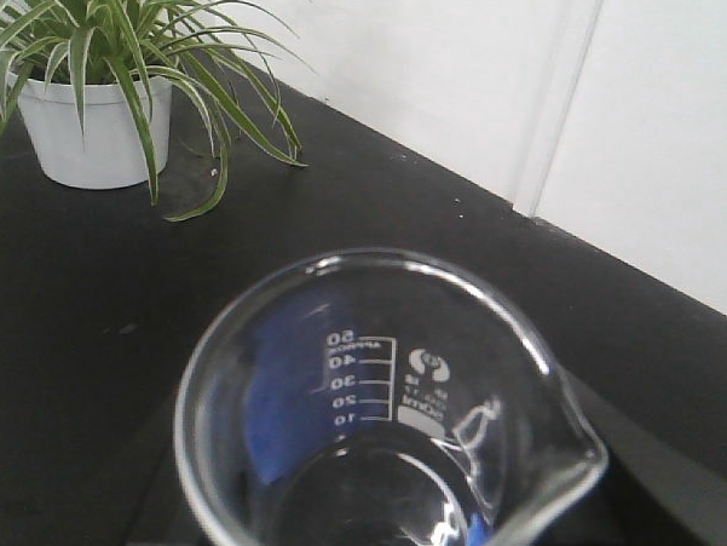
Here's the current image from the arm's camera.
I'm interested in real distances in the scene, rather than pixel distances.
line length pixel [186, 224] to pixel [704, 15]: 22.2 inches
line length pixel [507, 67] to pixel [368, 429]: 27.3 inches
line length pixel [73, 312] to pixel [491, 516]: 20.2 inches
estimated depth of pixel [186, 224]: 26.3 inches
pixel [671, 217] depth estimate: 25.7 inches
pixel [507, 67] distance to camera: 28.9 inches
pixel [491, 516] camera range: 4.2 inches
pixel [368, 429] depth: 5.0 inches
